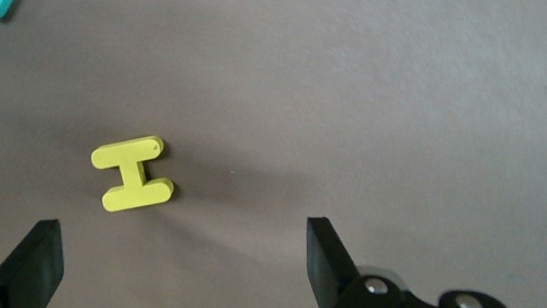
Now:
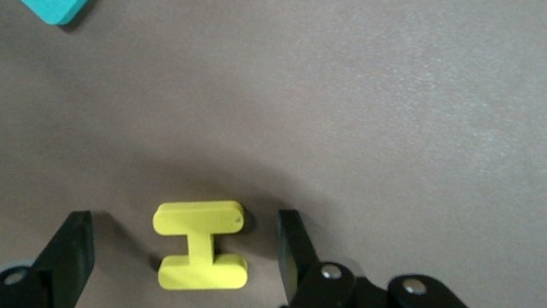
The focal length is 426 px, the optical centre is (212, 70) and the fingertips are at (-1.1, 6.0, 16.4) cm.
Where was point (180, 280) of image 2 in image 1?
[119, 202]
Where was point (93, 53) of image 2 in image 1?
[27, 37]
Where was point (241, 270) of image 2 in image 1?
[165, 187]
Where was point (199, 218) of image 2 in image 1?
[126, 151]
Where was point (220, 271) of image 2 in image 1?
[149, 190]
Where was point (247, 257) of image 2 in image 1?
[172, 178]
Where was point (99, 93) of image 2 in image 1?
[36, 68]
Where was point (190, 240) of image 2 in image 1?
[121, 169]
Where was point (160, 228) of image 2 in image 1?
[97, 164]
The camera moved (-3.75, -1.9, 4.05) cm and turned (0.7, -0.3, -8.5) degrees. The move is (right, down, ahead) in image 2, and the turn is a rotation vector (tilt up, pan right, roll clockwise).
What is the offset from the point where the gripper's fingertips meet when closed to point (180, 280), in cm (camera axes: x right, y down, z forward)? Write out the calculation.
In image 1: (119, 202)
Lens distortion: small
With the camera's turn undone = (119, 202) rotated by (-0.7, 0.3, 8.5) degrees = (102, 192)
Parallax in y = 192 - 280 = -88 px
Pixels from centre = 192 - 70 = 122 px
Depth = (focal length × move down - pixels from centre × move ahead) / parallax = (426 × (-1.9) - 122 × 4.05) / (-88) = (-809.4 - 494.1) / (-88) = -1303.5 / (-88) = 14.8 cm
Right of the camera = (x - centre x) × depth / focal length = (180 - 212) × 14.8 / 426 = -1.1 cm
Down from the camera = (y - centre y) × depth / focal length = (280 - 70) × 14.8 / 426 = 7.3 cm
From the fingertips = (right, down, depth) - fingertips = (-1.1, 7.3, 14.8) - (-1.1, 6.0, 16.4) = (0.0, 1.3, -1.6) cm
Between the fingers? maybe
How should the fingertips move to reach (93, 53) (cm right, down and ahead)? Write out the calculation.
In image 1: (27, 37)
Lens distortion: small
With the camera's turn undone = (27, 37) rotated by (-0.7, 0.3, 8.5) degrees = (36, 16)
Parallax in x = 36 - 93 = -57 px
Pixels from centre = 36 - 212 = -176 px
Depth = (focal length × move right - pixels from centre × move ahead) / parallax = (426 × (-3.75) - (-176) × 4.05) / (-57) = (-1597.5 - (-712.8)) / (-57) = -884.7 / (-57) = 15.5 cm
Right of the camera = (x - centre x) × depth / focal length = (93 - 212) × 15.5 / 426 = -4.3 cm
Down from the camera = (y - centre y) × depth / focal length = (53 - 70) × 15.5 / 426 = -0.6 cm
From the fingertips = (right, down, depth) - fingertips = (-4.3, -0.6, 15.5) - (-1.1, 6.0, 16.4) = (-3.2, -6.6, -0.9) cm
Between the fingers? no
